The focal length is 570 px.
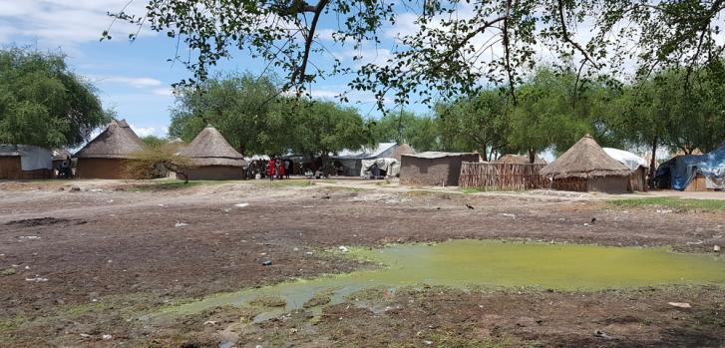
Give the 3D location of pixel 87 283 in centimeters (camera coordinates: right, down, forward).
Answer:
(-404, 161, 840)

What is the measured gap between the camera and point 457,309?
7156mm

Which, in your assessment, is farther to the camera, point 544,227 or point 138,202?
point 138,202

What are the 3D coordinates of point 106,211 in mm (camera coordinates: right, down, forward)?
(-8631, 1276, 19281)

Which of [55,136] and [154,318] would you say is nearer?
[154,318]

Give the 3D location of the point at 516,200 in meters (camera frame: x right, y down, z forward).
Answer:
(6.33, 1.11, 23.59)

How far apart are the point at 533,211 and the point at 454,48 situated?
48.6 ft

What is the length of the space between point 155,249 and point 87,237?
2673 millimetres

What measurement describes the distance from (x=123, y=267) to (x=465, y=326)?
19.8ft

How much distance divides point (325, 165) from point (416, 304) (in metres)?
43.2

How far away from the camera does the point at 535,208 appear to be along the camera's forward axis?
817 inches

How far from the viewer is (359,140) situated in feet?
158

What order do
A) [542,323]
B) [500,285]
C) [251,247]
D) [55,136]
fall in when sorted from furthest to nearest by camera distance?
[55,136], [251,247], [500,285], [542,323]

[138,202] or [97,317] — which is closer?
[97,317]

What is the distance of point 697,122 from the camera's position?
31922 mm

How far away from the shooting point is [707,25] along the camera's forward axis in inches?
271

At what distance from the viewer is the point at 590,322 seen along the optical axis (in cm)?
663

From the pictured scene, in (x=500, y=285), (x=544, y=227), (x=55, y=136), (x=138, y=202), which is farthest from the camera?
(x=55, y=136)

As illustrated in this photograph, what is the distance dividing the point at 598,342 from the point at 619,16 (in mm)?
4296

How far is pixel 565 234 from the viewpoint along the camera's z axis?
14.6 metres

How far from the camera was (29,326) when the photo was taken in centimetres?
634

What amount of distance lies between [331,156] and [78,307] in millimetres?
46013

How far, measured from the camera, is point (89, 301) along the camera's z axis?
746 centimetres
